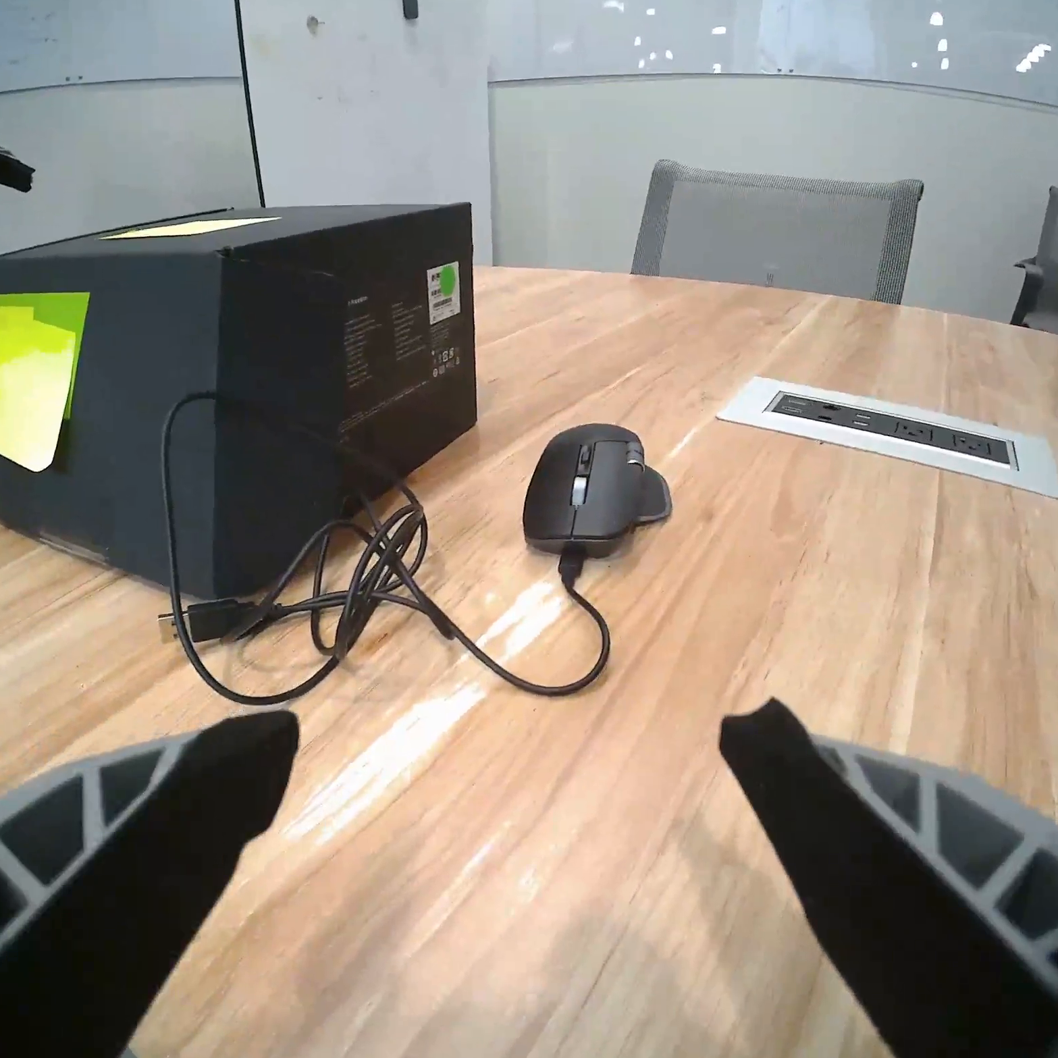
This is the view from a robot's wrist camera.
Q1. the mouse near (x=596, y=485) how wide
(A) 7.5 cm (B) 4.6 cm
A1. (A)

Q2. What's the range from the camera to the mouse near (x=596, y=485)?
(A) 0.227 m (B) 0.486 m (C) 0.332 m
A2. (C)

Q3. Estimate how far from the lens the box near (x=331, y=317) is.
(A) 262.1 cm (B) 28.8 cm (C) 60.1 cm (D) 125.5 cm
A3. (B)

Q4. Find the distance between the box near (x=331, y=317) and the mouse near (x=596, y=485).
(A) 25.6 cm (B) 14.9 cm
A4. (B)

